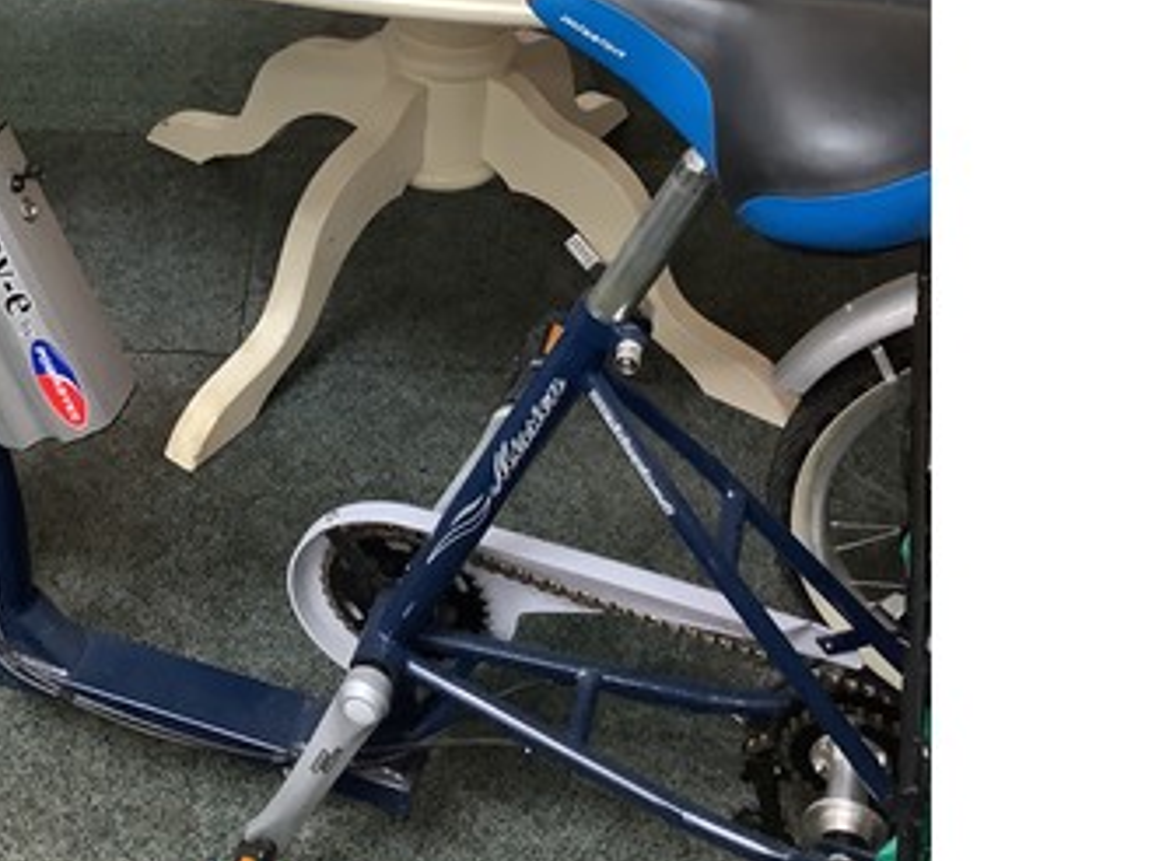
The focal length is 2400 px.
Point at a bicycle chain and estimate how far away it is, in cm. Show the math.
Pixel: (590, 600)
Opposite edges: (337, 530), (870, 684)
Apparent size = sqrt((870 - 337)**2 + (684 - 530)**2) = 555 px
Real size ~ 48.7 cm
Distance = focal length * real size / apparent size = 2400 * 48.7 / 555 = 210.6 cm
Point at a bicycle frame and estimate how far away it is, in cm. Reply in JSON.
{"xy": [404, 603], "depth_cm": 216.9}
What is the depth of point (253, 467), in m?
2.756
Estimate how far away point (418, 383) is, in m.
2.890
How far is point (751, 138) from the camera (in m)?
1.753
